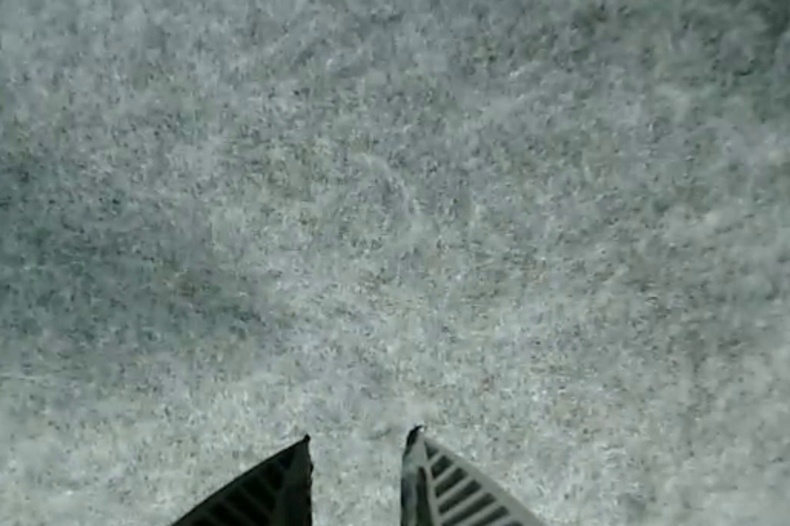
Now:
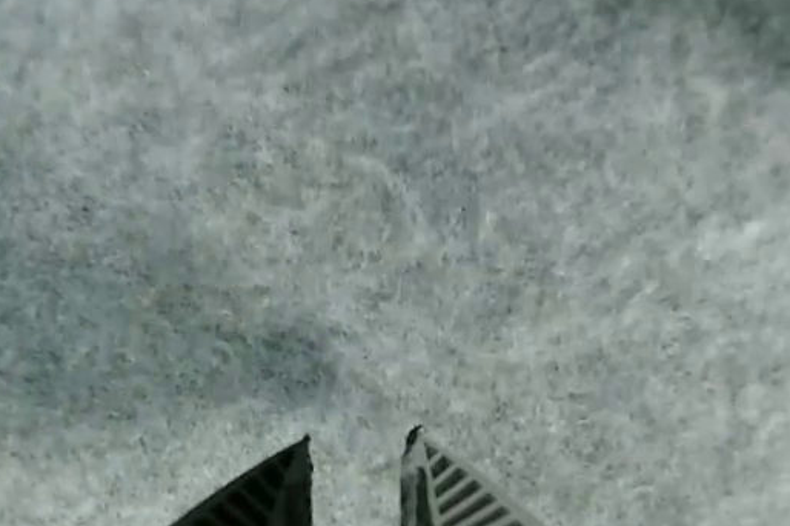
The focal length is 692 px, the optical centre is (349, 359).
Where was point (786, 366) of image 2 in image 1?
[741, 341]
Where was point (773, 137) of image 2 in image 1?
[731, 137]
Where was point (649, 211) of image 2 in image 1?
[621, 203]
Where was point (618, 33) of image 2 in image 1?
[593, 44]
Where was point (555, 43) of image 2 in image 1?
[538, 53]
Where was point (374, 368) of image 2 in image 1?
[375, 344]
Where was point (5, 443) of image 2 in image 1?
[43, 414]
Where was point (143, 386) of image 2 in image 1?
[168, 361]
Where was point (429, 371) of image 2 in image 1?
[425, 346]
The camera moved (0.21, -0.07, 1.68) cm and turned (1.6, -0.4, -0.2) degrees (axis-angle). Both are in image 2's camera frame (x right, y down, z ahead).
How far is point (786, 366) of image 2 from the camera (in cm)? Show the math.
Match in image 1: (741, 341)
Lens distortion: small
Corrected for the turn = (741, 341) rotated by (-1.6, 0.4, 0.2) degrees = (747, 362)
Disparity in x = 747 − 786 = -39 px
Pixels from centre = 747 − 349 = 398 px
Depth = (focal length × move right − pixels from centre × move ahead) / disparity = (692 × 0.21 − 398 × 1.68) / (-39) = (145.32 − 668.64) / (-39) = -523.32 / (-39) = 13.4 cm
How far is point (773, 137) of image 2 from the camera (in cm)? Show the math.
Match in image 1: (731, 137)
Lens distortion: small
Corrected for the turn = (731, 137) rotated by (-1.6, 0.4, 0.2) degrees = (735, 159)
Disparity in x = 735 − 773 = -38 px
Pixels from centre = 735 − 349 = 386 px
Depth = (focal length × move right − pixels from centre × move ahead) / disparity = (692 × 0.21 − 386 × 1.68) / (-38) = (145.32 − 648.48) / (-38) = -503.16 / (-38) = 13.2 cm
